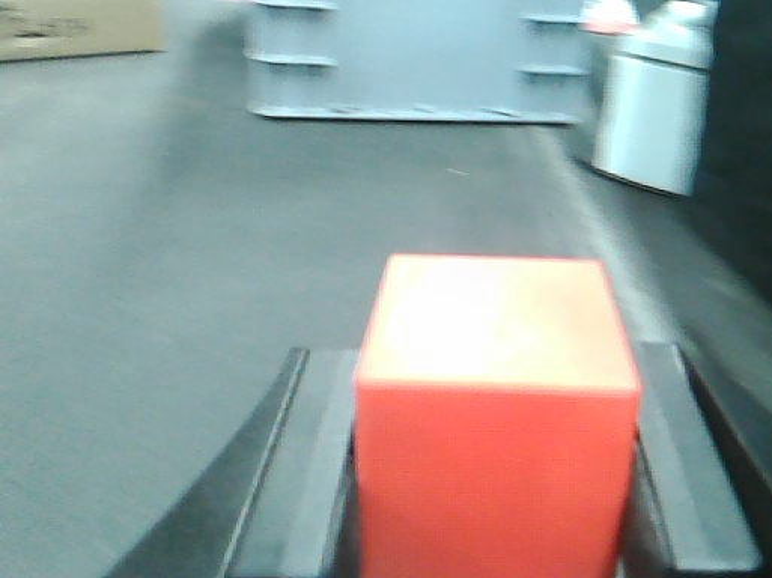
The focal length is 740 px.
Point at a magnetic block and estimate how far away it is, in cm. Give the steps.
Location: (500, 389)
Endpoints: (357, 416), (635, 416)
Span in the image = 635 - 357 = 278 px
Real span ≈ 3.2 cm
Distance from the camera = focal length · real span / span in the image = 740 · 3.2 / 278 = 8.5 cm
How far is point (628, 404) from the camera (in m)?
0.085
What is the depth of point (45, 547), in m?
0.350
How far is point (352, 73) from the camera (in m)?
0.883
